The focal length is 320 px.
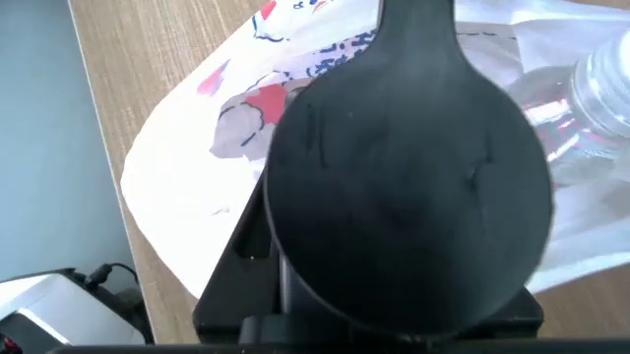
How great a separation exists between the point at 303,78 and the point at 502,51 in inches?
5.98

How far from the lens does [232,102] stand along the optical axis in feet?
0.83

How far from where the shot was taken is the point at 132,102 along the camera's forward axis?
26.8 cm

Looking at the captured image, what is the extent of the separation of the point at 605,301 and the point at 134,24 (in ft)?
1.59

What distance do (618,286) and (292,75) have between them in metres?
0.34

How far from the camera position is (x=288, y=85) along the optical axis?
0.889 ft

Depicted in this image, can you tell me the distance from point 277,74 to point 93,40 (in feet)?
0.55

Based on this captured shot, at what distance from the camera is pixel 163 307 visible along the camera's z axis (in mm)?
230

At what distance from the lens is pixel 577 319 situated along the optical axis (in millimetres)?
266

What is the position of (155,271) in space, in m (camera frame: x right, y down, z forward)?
(-0.117, 0.071, 0.235)

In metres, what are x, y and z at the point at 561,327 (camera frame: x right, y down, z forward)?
(0.208, 0.128, 0.263)

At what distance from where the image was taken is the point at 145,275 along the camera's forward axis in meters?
0.23

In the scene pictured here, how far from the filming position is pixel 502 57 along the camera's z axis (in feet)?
0.75

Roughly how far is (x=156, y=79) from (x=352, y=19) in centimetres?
17.5

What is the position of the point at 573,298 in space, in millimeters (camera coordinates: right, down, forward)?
(225, 106, 271)

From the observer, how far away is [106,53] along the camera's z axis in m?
0.28

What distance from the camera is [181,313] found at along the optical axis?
230mm

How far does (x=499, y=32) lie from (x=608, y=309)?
25.4 cm
